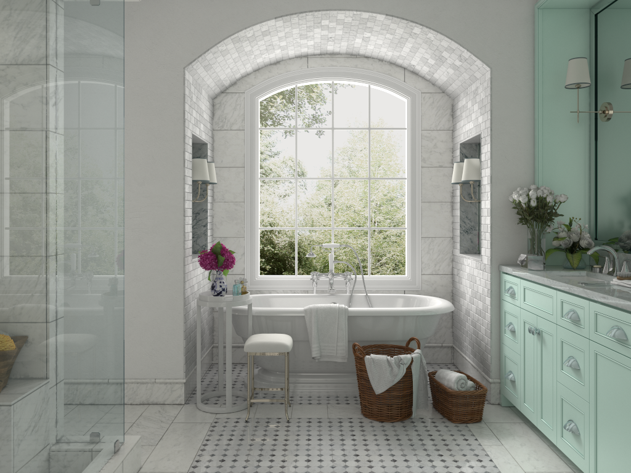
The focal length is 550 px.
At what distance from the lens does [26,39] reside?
2157mm

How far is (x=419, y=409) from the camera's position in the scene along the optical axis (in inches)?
171

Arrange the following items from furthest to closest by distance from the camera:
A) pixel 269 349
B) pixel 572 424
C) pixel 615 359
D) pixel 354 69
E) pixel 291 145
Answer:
pixel 291 145 → pixel 354 69 → pixel 269 349 → pixel 572 424 → pixel 615 359

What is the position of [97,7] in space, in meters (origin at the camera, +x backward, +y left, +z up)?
(-2.86, 1.14, 1.08)

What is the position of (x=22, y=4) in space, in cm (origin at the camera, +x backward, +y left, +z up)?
(-213, 114, 82)

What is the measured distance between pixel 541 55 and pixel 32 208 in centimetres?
389

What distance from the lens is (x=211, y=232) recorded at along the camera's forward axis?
5556 millimetres

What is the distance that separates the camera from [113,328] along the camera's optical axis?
3.09 metres

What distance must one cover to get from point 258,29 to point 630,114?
9.56 feet

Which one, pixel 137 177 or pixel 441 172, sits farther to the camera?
pixel 441 172

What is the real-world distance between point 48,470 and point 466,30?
4.11 metres

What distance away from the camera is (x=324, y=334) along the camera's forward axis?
452 cm

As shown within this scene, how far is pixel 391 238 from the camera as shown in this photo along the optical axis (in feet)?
35.3

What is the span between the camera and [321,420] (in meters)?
4.10

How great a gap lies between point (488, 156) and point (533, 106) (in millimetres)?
540

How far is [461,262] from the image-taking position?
5.32 metres

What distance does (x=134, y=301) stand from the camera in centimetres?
446

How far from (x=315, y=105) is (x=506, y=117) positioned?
6640mm

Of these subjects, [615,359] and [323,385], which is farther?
[323,385]

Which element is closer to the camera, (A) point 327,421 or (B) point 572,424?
(B) point 572,424

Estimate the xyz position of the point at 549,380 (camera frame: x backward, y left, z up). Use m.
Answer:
(-3.51, -1.51, -1.07)

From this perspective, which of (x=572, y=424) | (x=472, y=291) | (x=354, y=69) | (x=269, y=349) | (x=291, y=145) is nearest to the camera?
(x=572, y=424)

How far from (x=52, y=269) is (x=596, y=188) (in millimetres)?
3915
